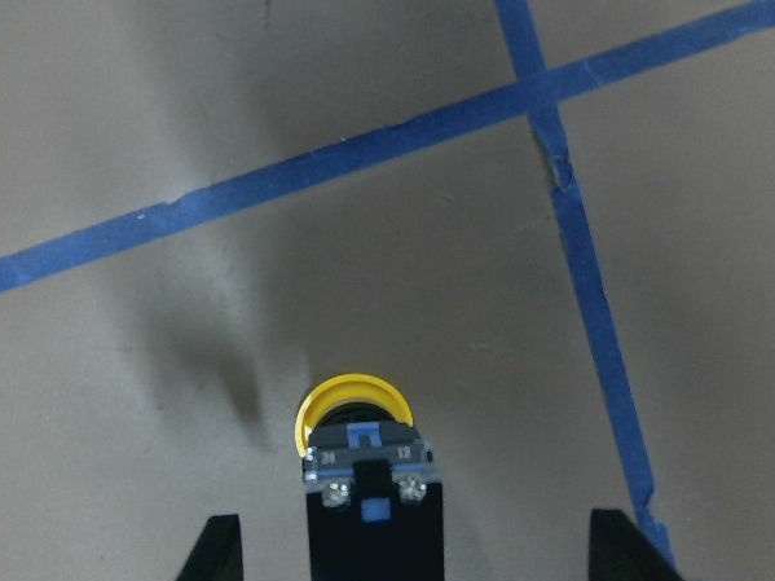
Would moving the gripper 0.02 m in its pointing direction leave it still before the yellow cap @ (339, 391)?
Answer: yes
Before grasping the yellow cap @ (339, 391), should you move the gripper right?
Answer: no
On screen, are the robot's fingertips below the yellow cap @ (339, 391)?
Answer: yes
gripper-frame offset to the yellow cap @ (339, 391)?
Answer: left: 0.021 m; up: 0.028 m; forward: 0.039 m
